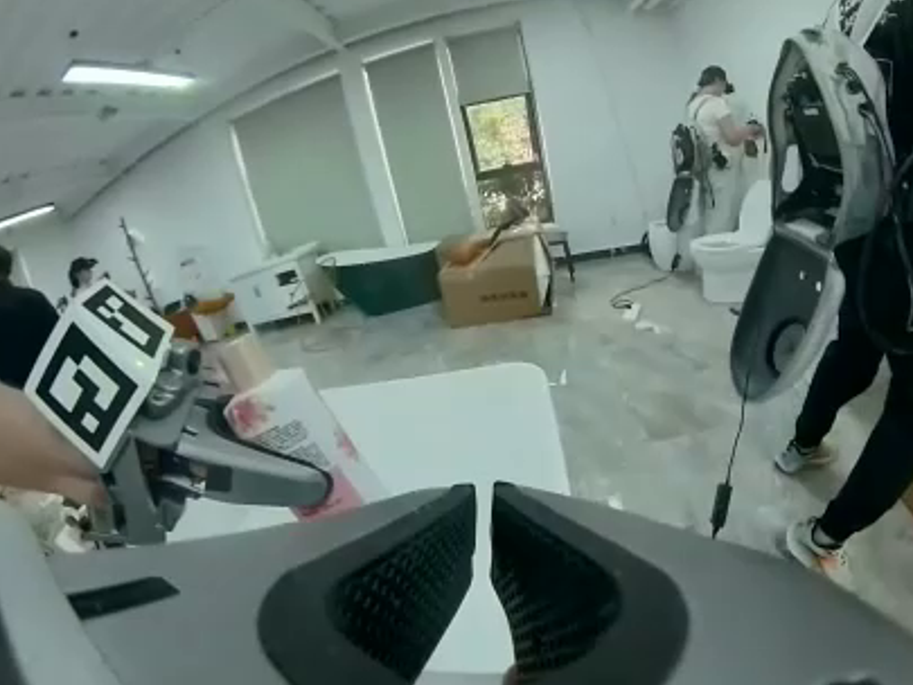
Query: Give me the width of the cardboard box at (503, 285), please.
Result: about 0.52 meters
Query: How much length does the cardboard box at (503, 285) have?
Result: about 0.80 meters
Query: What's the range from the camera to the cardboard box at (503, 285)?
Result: about 2.43 meters
